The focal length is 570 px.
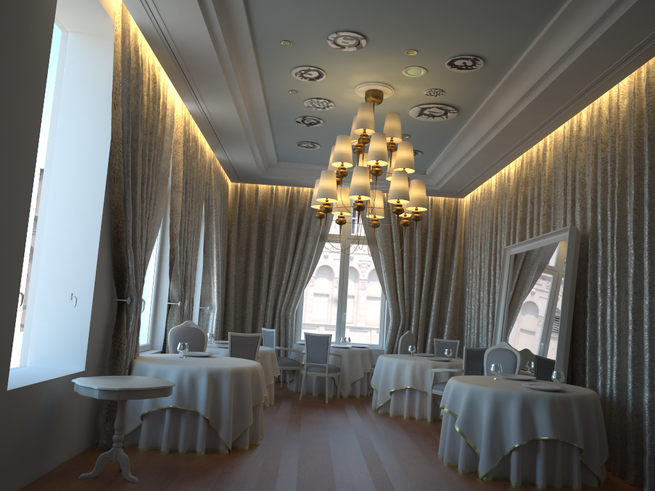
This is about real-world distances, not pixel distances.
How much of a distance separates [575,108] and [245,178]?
667cm

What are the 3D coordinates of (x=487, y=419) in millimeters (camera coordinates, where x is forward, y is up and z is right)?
(5339, -1640, 1508)

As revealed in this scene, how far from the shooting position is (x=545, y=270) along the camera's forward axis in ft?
23.8

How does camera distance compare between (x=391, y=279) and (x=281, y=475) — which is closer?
(x=281, y=475)

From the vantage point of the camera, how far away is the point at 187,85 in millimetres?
6844

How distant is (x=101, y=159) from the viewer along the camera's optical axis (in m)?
5.52

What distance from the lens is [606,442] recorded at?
18.0 ft

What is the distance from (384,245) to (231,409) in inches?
265

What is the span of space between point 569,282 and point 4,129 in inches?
225

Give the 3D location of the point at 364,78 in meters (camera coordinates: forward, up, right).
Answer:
(6.96, 2.04, 0.45)

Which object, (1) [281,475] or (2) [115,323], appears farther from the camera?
(2) [115,323]

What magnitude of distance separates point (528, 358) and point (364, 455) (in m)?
2.77

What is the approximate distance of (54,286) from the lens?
5.36 meters

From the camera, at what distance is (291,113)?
833 cm

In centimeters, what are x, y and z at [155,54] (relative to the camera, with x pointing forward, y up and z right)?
(604, 204, -184)

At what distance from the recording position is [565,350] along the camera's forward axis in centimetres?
639

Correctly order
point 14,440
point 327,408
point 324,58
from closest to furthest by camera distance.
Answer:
point 14,440, point 324,58, point 327,408

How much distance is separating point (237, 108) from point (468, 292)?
620 centimetres

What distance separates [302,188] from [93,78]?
6831 millimetres

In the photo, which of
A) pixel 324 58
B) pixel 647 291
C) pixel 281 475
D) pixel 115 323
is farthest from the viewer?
pixel 324 58

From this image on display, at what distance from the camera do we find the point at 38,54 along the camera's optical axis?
4035 millimetres

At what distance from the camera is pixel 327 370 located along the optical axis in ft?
30.5

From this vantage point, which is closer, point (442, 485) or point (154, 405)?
point (442, 485)
